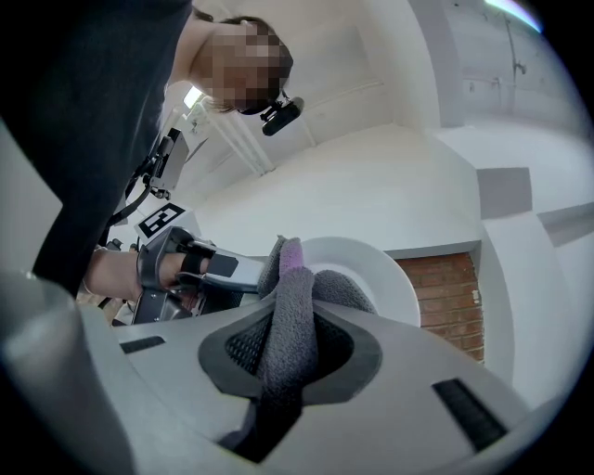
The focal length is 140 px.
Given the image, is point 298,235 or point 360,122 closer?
point 298,235

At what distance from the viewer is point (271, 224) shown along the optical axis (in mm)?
1108

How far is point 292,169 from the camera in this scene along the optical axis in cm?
159.2

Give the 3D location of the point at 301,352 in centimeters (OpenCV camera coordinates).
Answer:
(0.5, 6.9, 6.6)

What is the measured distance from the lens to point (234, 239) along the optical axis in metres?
1.251

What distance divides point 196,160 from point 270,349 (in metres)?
3.442

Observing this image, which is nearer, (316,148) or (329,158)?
(329,158)

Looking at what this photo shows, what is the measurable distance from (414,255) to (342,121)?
5.803ft

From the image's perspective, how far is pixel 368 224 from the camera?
0.673 meters

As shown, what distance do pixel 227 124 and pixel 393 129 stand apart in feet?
6.512

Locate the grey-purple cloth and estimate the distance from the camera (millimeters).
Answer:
(290, 306), 81 millimeters

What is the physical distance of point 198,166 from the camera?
8.271ft

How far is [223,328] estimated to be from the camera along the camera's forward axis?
6.0 centimetres

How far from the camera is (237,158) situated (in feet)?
7.330

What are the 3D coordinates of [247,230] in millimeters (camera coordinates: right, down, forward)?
(-412, -11, 1236)

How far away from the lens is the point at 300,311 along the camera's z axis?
3.17 inches

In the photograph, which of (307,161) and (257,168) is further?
(257,168)

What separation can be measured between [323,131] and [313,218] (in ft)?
4.792
